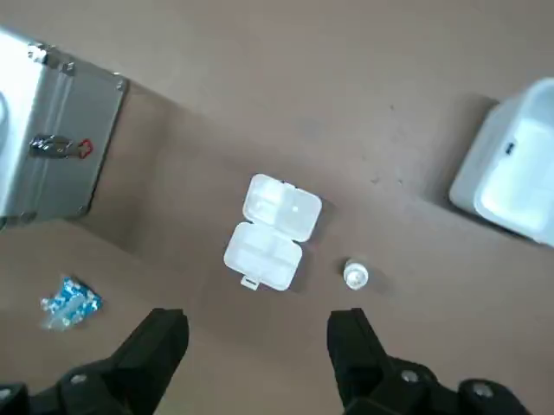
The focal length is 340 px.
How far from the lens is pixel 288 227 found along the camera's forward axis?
0.498 metres

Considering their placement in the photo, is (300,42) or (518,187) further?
(300,42)

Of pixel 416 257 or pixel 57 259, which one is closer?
pixel 416 257

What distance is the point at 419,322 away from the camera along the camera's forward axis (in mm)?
491

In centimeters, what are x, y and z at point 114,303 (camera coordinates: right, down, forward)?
(-29.8, 16.8, 60.0)

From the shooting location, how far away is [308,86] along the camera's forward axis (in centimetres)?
48.5

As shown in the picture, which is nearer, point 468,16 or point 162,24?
point 468,16

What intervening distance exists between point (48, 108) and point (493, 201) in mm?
594

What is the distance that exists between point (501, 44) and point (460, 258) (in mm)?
286

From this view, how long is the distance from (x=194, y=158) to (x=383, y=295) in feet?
1.185

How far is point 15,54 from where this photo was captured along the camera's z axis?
39.9 cm

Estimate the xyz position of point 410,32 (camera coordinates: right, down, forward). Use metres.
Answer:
(0.177, -0.242, 0.449)

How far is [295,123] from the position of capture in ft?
1.626

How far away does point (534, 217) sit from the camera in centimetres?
43.0

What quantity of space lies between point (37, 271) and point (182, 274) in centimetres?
30.0

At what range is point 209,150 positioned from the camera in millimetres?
529

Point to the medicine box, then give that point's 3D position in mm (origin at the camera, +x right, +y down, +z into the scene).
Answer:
(273,232), at (-10, 32, 506)

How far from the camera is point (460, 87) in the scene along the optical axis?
0.444 metres
